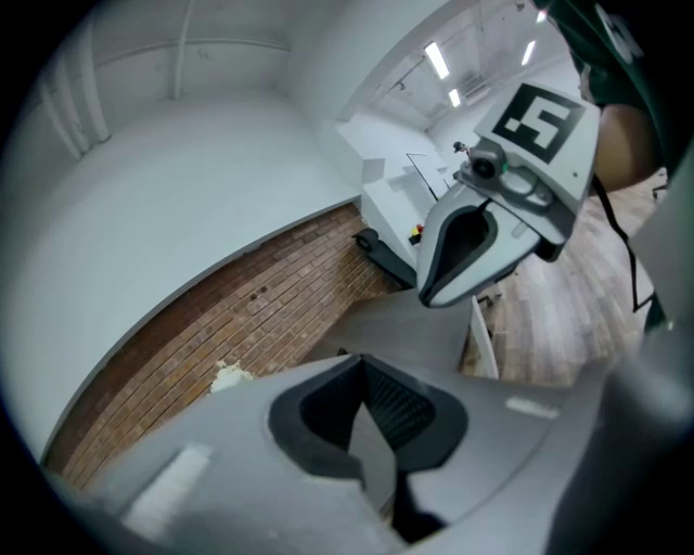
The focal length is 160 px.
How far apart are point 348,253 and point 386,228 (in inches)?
16.94

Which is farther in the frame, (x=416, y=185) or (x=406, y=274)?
(x=416, y=185)

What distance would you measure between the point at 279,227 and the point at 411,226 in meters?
1.251

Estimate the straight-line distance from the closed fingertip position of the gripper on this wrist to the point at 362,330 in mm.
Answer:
697

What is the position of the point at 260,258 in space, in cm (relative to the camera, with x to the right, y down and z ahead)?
(-55.3, -10.3, 90.0)

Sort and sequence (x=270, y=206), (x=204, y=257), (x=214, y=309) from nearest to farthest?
(x=204, y=257)
(x=214, y=309)
(x=270, y=206)

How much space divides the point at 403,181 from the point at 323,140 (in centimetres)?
130.4

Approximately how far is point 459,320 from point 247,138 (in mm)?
1634

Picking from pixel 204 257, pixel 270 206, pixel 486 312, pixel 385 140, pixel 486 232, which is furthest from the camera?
pixel 385 140

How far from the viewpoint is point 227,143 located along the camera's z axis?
764 millimetres

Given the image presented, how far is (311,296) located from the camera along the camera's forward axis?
1.030 m

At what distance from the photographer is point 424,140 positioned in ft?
12.333

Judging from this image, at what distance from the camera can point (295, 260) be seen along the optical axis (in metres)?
1.029

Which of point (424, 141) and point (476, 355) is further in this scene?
point (424, 141)

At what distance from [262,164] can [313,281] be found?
87.9 centimetres

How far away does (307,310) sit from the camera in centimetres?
99.0

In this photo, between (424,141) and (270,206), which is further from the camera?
(424,141)

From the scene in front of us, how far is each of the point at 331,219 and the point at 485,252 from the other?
1.288m

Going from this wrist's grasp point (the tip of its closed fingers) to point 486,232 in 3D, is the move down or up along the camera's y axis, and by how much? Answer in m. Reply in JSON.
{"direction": "up", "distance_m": 0.093}

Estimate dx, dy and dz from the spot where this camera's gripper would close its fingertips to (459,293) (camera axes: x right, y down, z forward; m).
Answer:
(0.075, -0.040, 0.006)

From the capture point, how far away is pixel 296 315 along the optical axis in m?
0.942

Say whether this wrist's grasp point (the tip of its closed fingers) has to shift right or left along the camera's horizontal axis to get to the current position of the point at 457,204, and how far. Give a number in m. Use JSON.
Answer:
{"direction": "right", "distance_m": 0.084}

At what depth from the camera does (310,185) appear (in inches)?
42.50

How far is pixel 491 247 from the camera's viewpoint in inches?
4.02

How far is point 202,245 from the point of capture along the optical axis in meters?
0.617

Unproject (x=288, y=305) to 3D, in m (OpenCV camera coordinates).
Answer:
(-0.385, 0.176, 0.934)

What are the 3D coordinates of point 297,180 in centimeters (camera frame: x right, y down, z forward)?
(-39.2, -67.3, 102.7)
